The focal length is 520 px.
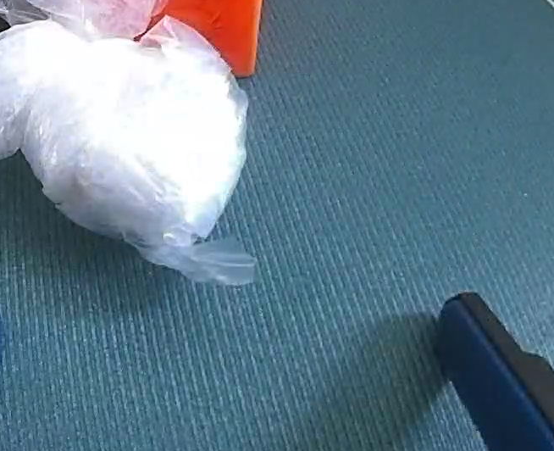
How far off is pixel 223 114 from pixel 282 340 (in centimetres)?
5.1

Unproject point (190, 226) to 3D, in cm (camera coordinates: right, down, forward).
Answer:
(-1.6, 0.0, 9.6)

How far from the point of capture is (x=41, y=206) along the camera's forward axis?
12.2 cm

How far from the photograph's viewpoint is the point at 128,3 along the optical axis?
9.9 centimetres

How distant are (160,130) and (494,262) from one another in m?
0.090

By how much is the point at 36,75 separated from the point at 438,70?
12.2 cm

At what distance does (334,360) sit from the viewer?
0.370ft

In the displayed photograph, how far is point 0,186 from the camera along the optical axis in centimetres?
12.4

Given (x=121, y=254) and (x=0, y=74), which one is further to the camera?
(x=121, y=254)

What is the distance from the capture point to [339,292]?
0.121 metres

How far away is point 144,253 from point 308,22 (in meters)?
0.102

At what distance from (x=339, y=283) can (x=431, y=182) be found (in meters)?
0.040

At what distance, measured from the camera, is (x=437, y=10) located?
17.5cm

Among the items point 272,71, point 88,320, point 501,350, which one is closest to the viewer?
point 501,350

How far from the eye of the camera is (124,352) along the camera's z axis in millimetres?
109

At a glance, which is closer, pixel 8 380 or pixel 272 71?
pixel 8 380

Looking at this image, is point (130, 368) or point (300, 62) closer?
point (130, 368)

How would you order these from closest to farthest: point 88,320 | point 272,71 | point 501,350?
point 501,350, point 88,320, point 272,71

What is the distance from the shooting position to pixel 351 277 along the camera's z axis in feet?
0.403

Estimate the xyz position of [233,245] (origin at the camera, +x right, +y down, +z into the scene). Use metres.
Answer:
(-0.010, 0.005, 0.123)

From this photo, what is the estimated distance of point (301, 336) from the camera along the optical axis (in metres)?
0.115

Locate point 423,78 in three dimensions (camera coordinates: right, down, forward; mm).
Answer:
(47, -45, 156)

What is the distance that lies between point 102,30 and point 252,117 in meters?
0.052
